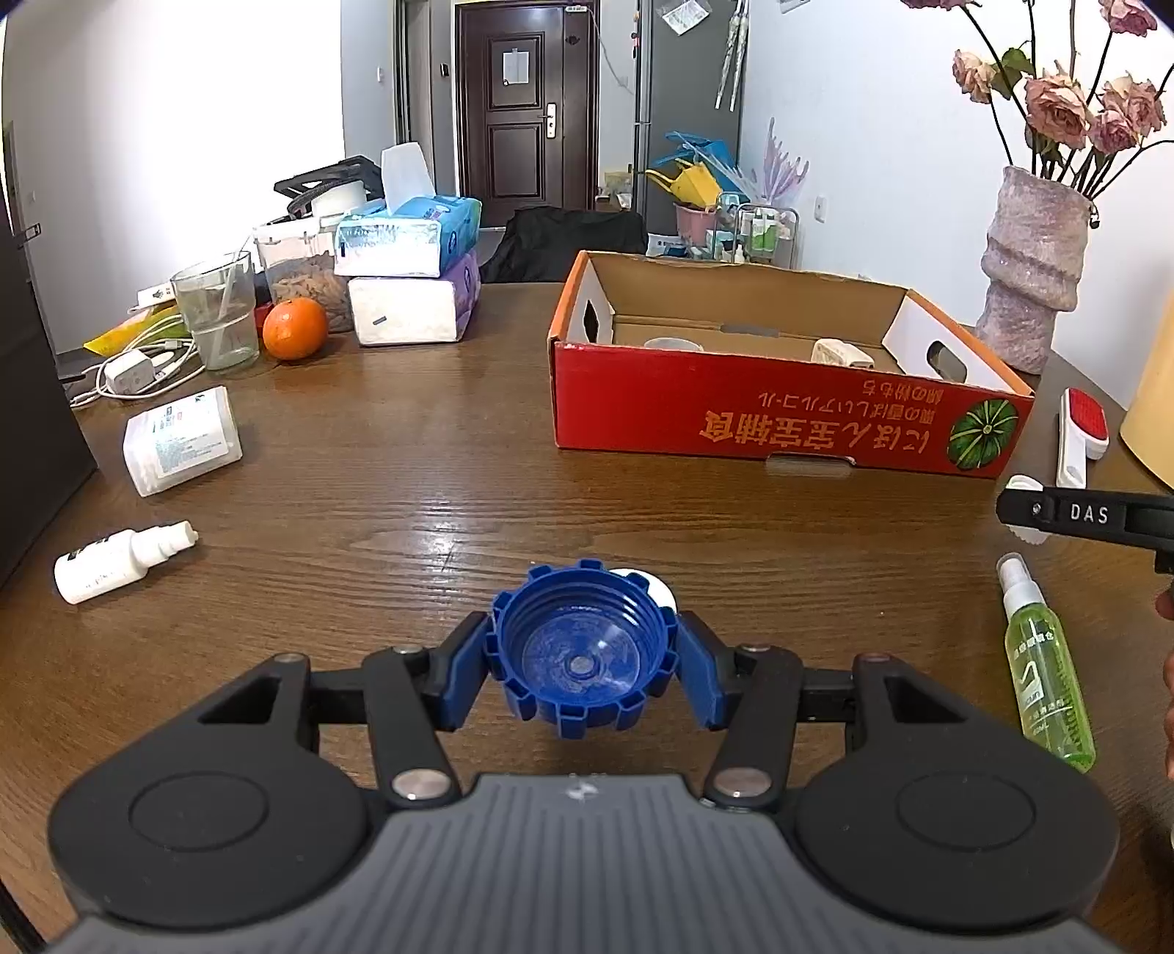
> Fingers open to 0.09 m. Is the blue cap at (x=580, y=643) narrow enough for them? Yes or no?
yes
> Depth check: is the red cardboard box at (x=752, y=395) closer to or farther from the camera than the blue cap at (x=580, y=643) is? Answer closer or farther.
farther
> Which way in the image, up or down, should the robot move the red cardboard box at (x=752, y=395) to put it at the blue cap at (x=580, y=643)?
down
